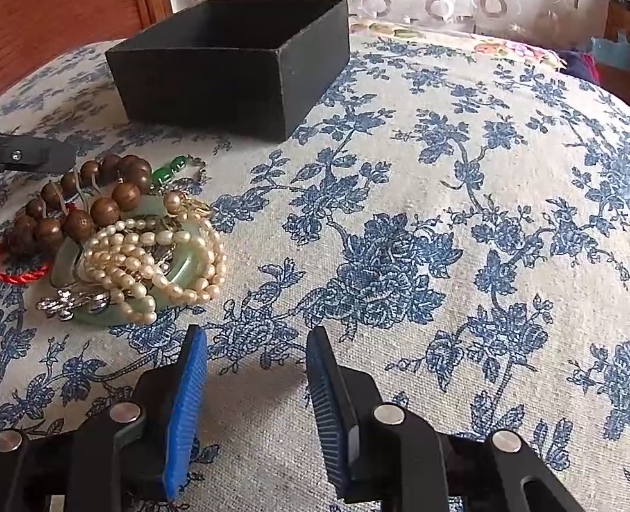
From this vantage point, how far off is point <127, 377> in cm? About 12.7 cm
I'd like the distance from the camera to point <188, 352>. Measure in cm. About 10.2 cm
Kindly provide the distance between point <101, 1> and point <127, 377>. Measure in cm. About 130.9 cm
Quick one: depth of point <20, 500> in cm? About 4.7 cm
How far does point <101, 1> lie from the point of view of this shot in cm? About 92.7 cm
